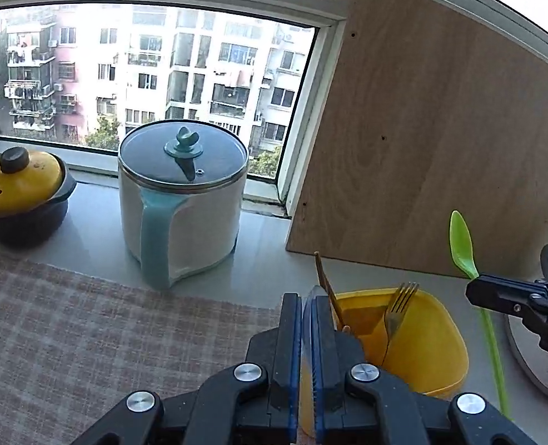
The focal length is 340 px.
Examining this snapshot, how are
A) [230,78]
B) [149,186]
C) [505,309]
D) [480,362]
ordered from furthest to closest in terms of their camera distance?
[230,78], [480,362], [149,186], [505,309]

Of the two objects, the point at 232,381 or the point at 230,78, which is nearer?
the point at 232,381

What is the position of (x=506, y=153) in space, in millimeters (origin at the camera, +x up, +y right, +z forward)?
(108, 359, 438)

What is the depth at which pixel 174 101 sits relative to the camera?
53.9cm

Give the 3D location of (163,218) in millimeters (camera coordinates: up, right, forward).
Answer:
(4, -115, 343)

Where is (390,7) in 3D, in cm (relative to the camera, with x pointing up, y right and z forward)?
(26.8, 14.0, 34.7)

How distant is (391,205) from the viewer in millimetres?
491

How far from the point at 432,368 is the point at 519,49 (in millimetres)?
448

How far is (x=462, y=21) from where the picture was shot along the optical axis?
1.133 ft

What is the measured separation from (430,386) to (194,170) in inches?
13.77

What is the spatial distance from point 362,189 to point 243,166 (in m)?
0.18

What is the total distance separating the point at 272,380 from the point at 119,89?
58.3cm

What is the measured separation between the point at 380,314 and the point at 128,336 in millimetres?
287

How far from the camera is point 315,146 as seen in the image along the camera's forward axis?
0.45 metres

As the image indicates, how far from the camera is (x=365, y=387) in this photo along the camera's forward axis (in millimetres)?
73

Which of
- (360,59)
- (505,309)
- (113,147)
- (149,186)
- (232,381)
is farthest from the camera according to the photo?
(113,147)

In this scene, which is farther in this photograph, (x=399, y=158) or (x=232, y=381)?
(x=399, y=158)

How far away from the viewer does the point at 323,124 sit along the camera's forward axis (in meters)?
0.43

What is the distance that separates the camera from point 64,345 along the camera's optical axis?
0.33 meters

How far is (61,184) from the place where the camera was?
1.400ft

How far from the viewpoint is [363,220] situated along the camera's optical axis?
1.657ft

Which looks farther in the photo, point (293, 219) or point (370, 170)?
point (293, 219)

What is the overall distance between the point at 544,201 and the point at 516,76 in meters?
0.25
